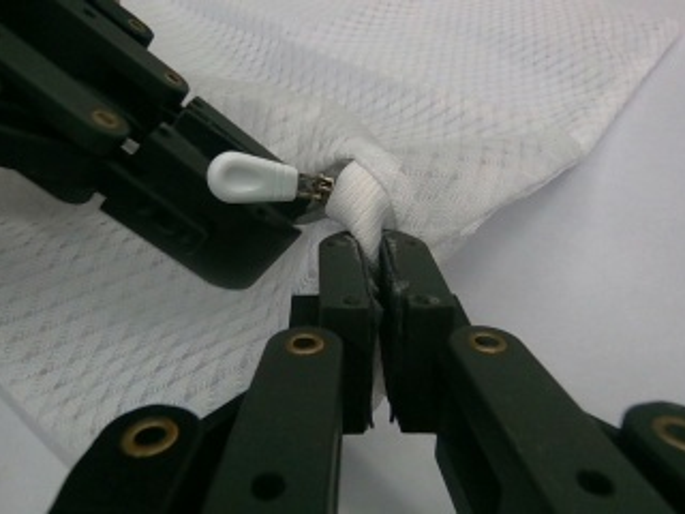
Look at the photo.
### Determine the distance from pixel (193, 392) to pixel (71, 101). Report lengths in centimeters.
Looks like 7.7 centimeters.

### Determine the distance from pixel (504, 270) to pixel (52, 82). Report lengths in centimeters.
Looks like 13.7 centimeters.

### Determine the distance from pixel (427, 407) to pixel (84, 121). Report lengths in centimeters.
Looks like 8.2 centimeters.

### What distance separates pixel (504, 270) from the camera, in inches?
Its depth is about 6.2 inches.

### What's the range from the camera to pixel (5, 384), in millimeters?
Depth: 138 millimeters.

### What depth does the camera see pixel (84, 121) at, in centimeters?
It's 8.8 centimeters away.

